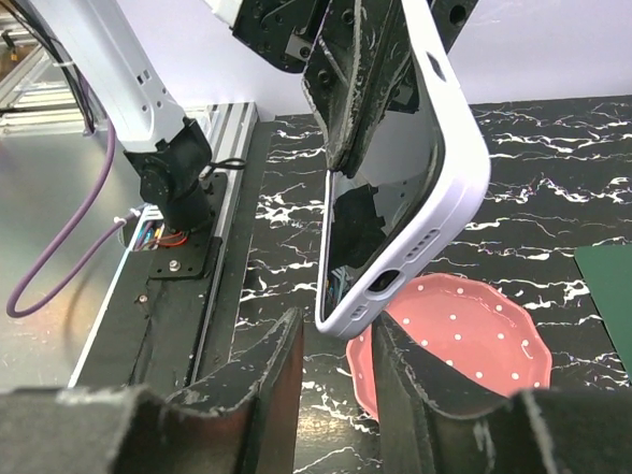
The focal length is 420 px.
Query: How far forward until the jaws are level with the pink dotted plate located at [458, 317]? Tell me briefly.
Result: Roughly 16.4 cm.
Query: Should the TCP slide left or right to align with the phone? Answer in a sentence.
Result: For the phone, it's right.
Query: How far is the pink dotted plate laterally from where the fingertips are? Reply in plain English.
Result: 12.8 cm to the right to line up with the pink dotted plate.
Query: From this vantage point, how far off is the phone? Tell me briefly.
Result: 9.8 cm from the camera.
